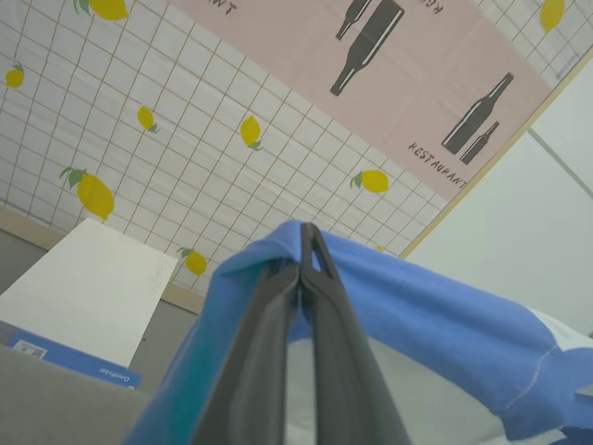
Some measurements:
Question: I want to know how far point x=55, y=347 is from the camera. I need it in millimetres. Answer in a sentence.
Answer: Measured from the camera, point x=55, y=347 is 430 mm away.

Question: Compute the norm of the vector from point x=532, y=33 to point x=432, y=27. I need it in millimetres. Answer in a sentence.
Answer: A straight line from point x=532, y=33 to point x=432, y=27 would be 201 mm long.

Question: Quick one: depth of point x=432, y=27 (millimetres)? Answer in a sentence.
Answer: Relative to the camera, point x=432, y=27 sits at a depth of 519 mm.

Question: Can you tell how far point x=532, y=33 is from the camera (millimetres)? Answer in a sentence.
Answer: Along the camera's viewing axis, point x=532, y=33 is 539 mm out.

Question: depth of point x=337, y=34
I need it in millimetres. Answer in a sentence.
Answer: From the viewpoint of this photo, point x=337, y=34 is 510 mm away.

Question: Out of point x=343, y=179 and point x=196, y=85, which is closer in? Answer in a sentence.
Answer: Of point x=343, y=179 and point x=196, y=85, the one in front from the camera's view is point x=196, y=85.

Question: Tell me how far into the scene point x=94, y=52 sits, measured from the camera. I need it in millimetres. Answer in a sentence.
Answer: Measured from the camera, point x=94, y=52 is 488 mm away.

